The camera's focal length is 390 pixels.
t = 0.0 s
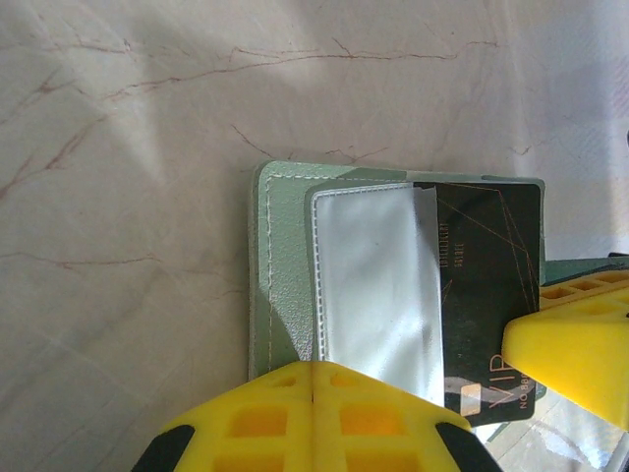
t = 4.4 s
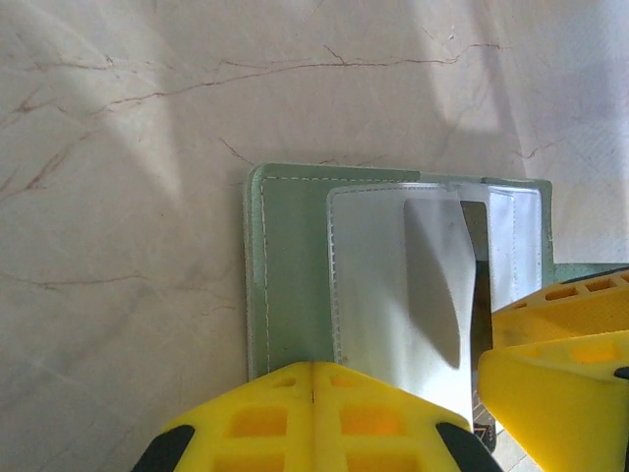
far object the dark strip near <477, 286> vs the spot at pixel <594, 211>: The spot at pixel <594, 211>.
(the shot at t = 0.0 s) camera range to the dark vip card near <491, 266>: 13 centimeters.
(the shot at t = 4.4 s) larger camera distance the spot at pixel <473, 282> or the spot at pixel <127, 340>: The spot at pixel <473, 282>.
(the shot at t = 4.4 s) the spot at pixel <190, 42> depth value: 8 centimeters.
